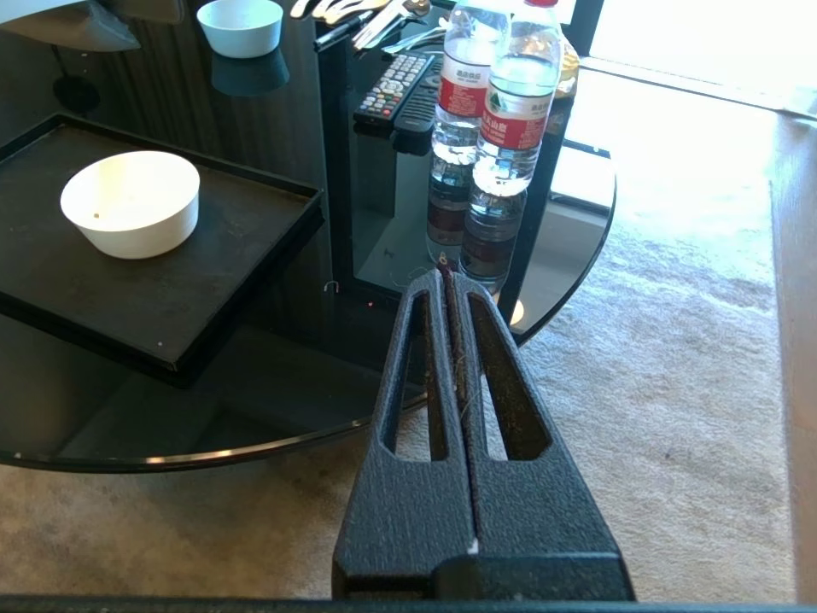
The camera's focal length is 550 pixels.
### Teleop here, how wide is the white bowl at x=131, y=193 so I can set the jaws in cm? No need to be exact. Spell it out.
Twelve centimetres.

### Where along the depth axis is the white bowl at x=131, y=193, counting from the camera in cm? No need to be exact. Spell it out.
Fifty-four centimetres.

